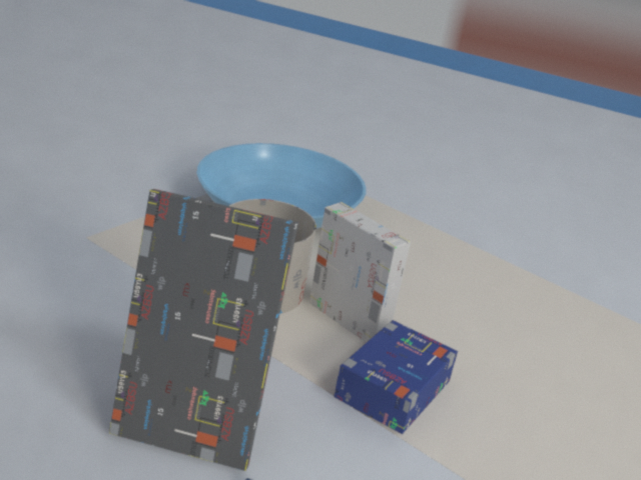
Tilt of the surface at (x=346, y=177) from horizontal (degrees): 57
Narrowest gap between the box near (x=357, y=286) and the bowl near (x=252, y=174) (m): 0.066
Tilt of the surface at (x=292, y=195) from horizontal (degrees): 1
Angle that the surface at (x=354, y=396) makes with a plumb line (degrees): 0
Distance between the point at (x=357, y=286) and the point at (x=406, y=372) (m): 0.086
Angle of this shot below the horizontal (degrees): 29
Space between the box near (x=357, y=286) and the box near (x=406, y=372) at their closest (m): 0.007
